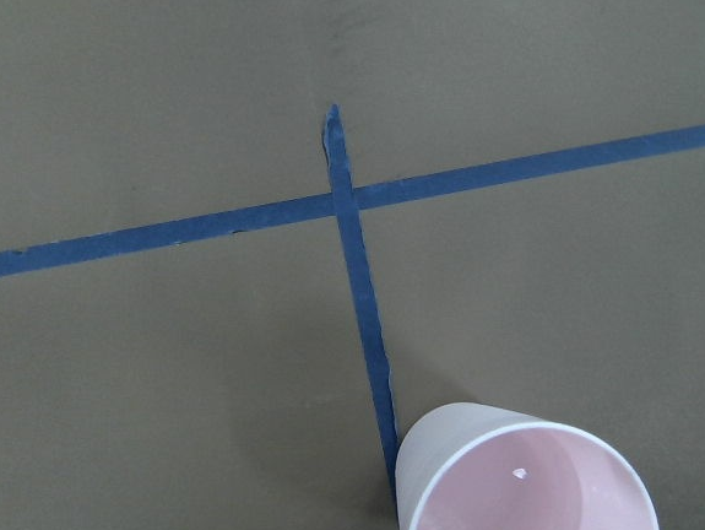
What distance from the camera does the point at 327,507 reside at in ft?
0.77

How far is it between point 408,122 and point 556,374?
0.13 m

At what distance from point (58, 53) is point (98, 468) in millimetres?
168

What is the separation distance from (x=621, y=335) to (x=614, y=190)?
64 mm

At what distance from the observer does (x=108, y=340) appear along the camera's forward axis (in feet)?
0.76

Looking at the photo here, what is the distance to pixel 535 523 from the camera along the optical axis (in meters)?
0.23

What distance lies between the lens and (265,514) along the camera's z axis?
0.766 ft

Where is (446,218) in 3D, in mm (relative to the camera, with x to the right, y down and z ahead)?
(41, -20, 245)

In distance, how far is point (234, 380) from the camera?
0.23 meters

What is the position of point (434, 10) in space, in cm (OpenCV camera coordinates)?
(3.6, -11.1, 24.9)

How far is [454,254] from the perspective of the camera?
0.24m

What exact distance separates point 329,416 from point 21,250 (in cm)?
14.1

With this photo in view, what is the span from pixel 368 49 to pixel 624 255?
14.4 cm

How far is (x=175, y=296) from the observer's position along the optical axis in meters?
0.23

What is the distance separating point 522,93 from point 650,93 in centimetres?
6.0

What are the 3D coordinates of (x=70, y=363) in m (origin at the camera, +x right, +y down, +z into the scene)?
(-0.113, 0.040, 0.230)

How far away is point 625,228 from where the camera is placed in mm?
251

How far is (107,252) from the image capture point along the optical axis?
234 mm
